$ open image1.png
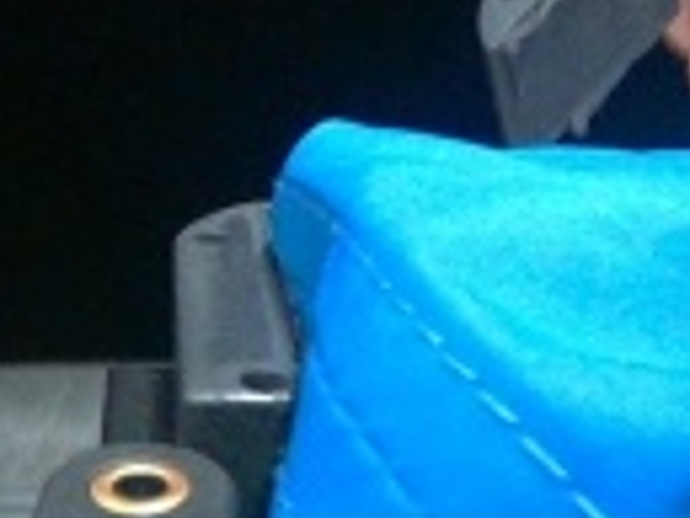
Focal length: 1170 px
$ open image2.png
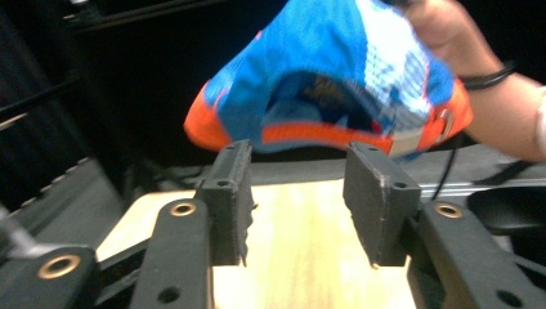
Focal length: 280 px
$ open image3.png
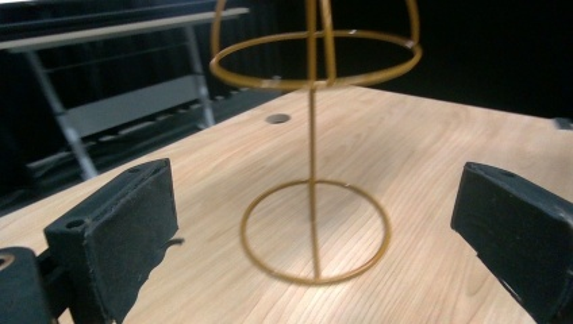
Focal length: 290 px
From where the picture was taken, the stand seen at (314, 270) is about 27 cm away.
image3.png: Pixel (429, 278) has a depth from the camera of 25 cm.
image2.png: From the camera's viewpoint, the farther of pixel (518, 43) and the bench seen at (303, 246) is pixel (518, 43).
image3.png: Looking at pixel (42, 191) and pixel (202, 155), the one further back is pixel (42, 191).
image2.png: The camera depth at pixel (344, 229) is 47 cm.
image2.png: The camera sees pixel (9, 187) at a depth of 188 cm.
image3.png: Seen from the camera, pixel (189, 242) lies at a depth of 31 cm.
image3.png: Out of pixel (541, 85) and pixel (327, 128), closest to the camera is pixel (327, 128).
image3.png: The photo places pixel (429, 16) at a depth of 127 cm.
